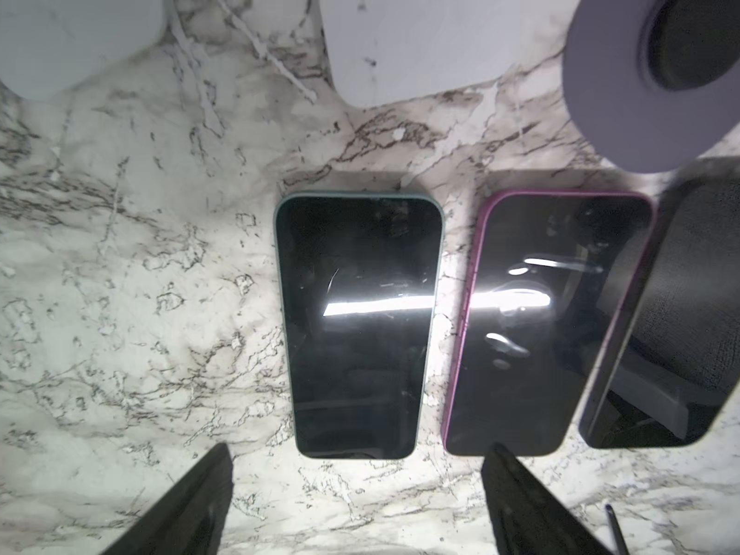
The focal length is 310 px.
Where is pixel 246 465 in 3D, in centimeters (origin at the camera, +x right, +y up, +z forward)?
(-7.9, -11.2, 19.1)

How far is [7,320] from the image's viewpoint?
143mm

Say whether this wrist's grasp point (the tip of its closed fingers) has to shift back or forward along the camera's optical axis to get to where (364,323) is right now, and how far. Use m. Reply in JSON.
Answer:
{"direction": "forward", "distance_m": 0.054}

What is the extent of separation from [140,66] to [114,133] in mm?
27

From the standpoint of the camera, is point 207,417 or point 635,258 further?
point 207,417

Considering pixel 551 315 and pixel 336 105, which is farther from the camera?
pixel 551 315

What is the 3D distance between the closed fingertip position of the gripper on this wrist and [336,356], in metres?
0.062

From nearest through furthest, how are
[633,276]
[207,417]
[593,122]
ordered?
1. [593,122]
2. [633,276]
3. [207,417]

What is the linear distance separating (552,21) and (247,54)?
4.25 inches

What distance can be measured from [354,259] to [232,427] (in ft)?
0.412

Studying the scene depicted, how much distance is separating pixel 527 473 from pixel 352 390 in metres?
0.096

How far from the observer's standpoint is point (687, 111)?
12.7cm

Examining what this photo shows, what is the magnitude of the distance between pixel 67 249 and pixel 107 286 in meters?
0.021

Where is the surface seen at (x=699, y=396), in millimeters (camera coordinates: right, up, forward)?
(182, -62, 181)

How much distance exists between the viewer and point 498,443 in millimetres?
186

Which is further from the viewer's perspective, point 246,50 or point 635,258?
point 635,258

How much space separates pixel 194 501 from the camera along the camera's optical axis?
70 mm

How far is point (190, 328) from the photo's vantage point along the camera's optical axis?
151 mm

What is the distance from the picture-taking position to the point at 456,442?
7.27 inches

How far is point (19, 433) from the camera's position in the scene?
171mm

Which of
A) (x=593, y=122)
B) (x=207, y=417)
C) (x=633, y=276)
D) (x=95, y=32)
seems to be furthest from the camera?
(x=207, y=417)

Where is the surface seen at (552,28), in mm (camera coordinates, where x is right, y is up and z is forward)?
(64, 82, 114)

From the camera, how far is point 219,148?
0.398ft

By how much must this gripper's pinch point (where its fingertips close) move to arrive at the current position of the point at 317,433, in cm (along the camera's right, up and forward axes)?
(-2.5, -3.1, 7.9)

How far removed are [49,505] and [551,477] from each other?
34.0 cm

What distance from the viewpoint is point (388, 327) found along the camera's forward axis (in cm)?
15.1

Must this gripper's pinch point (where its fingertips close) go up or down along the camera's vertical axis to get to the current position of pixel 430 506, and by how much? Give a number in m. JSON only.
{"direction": "down", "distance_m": 0.098}
